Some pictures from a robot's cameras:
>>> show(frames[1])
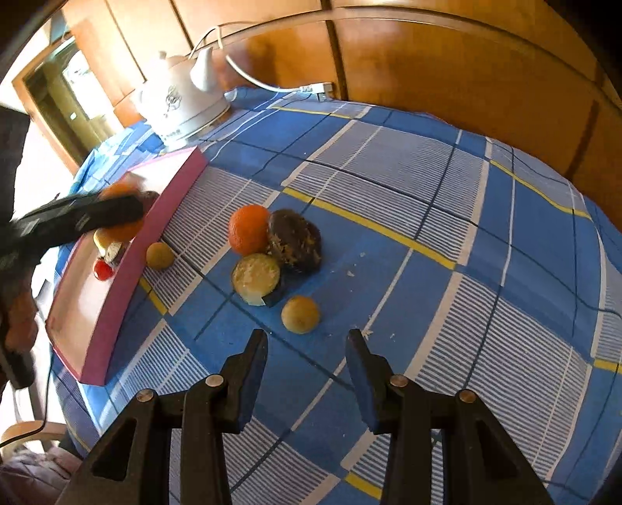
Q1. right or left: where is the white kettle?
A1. left

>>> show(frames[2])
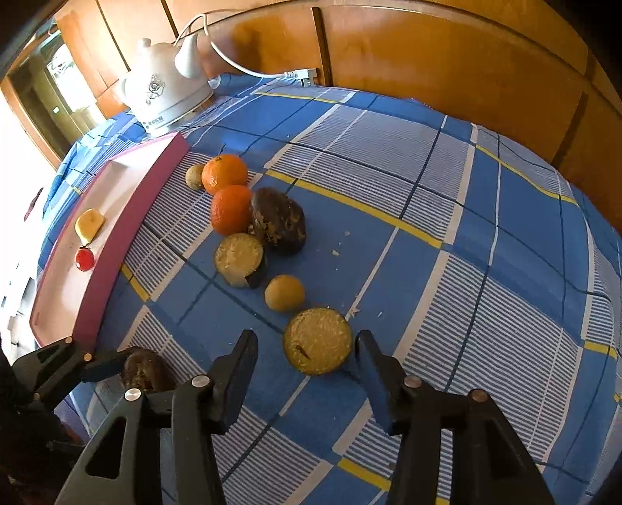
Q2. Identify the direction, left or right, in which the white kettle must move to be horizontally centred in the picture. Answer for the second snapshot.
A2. right

